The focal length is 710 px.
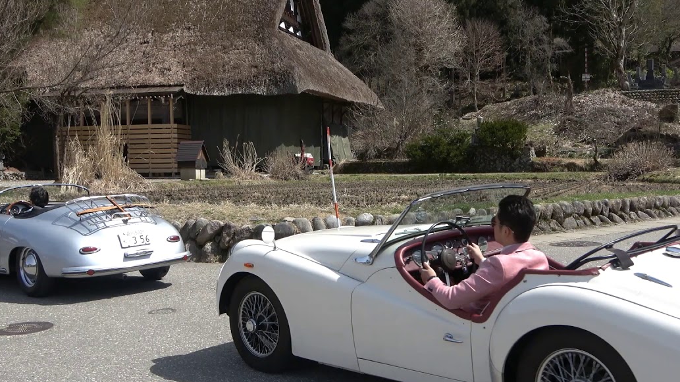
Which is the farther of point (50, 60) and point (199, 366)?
point (50, 60)

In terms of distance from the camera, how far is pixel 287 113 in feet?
96.8

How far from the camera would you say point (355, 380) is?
4988 millimetres

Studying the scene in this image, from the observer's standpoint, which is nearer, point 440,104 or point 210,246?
point 210,246

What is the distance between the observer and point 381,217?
1092 centimetres

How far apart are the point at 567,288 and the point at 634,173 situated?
19104 mm

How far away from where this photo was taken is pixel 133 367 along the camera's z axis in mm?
5424

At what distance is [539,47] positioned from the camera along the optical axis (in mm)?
49307

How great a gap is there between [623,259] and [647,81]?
159 ft

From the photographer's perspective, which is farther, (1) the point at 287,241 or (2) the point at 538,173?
(2) the point at 538,173

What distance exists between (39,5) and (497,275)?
864 inches

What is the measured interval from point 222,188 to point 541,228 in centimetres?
1025

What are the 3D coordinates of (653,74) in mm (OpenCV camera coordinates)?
(22686, -8418, 50190)

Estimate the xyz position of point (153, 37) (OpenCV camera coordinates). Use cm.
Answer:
(-798, -656, 3040)

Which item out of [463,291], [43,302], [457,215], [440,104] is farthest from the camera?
[440,104]

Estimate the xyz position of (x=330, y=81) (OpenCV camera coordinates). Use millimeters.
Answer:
(-404, -4876, 31290)

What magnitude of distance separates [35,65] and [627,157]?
75.6 ft

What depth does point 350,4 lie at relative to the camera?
181 feet

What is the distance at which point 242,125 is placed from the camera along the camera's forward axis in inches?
1150

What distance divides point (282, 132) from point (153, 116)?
5.60 metres

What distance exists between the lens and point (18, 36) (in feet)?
69.6

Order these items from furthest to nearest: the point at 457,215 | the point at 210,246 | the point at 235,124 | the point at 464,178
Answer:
the point at 235,124 → the point at 464,178 → the point at 210,246 → the point at 457,215

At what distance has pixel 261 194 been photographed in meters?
17.1
